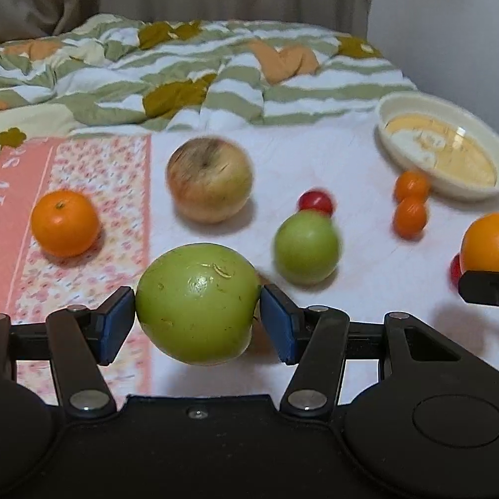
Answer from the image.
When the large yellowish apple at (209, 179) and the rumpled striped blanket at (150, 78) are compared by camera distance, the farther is the rumpled striped blanket.
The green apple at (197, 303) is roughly 5 centimetres across.
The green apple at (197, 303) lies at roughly 13 centimetres from the camera.
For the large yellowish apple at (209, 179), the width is 7 centimetres.
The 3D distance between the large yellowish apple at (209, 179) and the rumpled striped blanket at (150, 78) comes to 72 centimetres.
